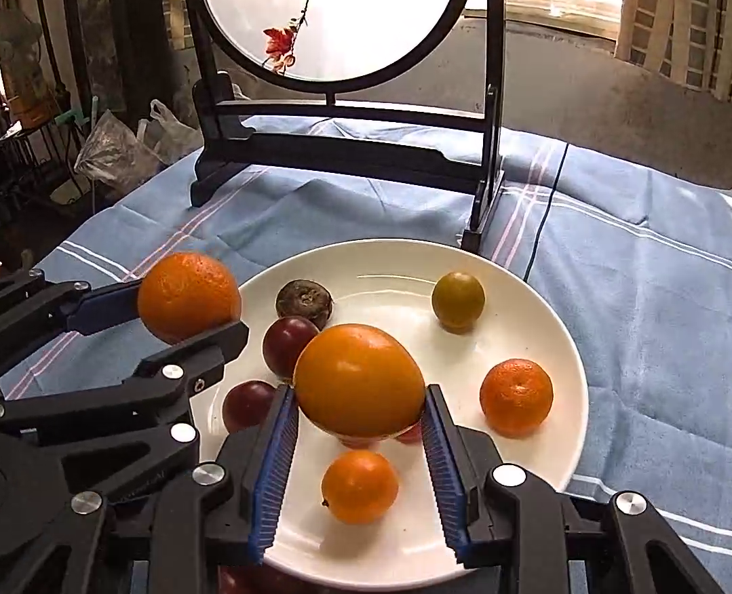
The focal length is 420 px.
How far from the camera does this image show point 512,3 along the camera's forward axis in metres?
0.780

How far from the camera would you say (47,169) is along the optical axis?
7.540 ft

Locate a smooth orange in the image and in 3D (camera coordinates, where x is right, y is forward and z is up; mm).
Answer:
(358, 378), at (-2, 111, -22)

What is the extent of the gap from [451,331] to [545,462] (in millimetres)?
122

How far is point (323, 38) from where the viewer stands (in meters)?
0.356

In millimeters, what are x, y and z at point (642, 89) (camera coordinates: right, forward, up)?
(656, 738, 486)

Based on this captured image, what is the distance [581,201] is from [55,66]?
2296 mm

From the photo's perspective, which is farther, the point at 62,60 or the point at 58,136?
the point at 58,136

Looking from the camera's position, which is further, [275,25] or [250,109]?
[250,109]

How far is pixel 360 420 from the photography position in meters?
0.111

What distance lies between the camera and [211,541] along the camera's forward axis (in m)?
0.064

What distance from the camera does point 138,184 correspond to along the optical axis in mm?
1104

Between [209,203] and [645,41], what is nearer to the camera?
[209,203]

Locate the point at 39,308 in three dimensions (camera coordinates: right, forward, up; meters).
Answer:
(-0.129, 0.128, -0.005)

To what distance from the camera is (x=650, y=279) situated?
0.328m

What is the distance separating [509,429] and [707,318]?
0.241m

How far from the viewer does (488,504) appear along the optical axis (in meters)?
0.075

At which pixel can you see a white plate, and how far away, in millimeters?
(567, 439), 204 millimeters

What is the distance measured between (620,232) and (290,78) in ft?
1.268
